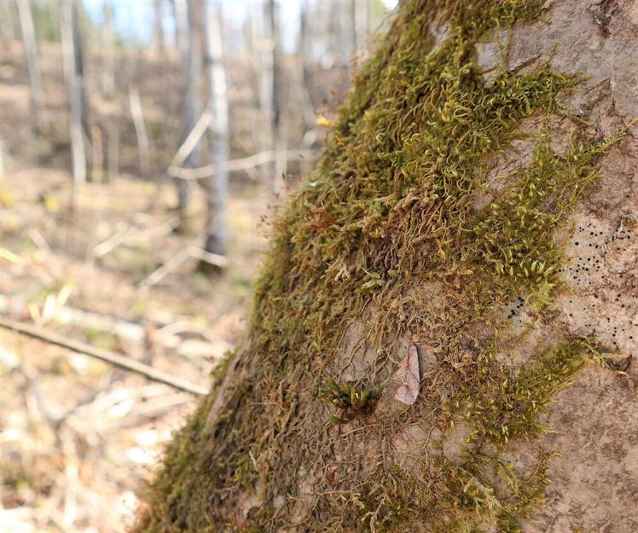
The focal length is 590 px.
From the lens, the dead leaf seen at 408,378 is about 19.9cm away.
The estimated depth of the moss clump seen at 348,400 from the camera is 20.5cm.
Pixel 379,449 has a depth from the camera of 20.2cm.
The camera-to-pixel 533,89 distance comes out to 19.1cm.
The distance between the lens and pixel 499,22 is 19.8cm.
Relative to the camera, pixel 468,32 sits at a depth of 20.4cm.
